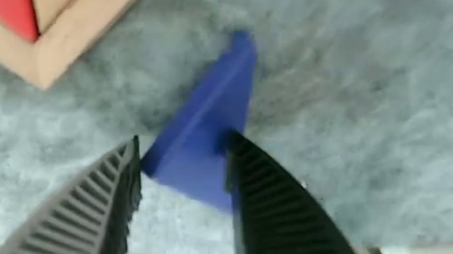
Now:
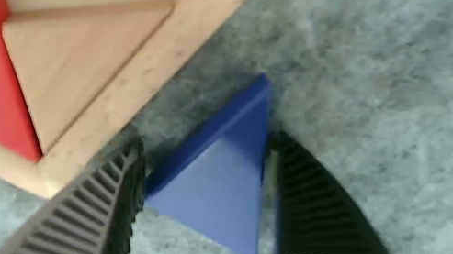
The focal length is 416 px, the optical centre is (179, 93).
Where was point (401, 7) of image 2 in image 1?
out of view
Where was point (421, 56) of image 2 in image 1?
out of view
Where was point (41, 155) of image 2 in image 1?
[38, 35]
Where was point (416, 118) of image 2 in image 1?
[410, 36]
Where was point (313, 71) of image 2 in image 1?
out of view
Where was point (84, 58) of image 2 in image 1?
out of view
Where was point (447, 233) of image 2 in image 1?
[432, 169]
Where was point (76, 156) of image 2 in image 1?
[73, 39]
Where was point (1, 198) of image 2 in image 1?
out of view
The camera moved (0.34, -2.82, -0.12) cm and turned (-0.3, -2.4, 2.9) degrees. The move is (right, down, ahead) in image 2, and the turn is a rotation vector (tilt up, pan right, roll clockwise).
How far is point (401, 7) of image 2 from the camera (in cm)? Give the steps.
Same point in image 1: out of view, so can't triangulate
Depth by eye ≈ 10.1 cm
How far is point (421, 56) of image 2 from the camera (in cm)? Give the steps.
Same point in image 1: out of view, so can't triangulate
Depth by eye ≈ 10.9 cm
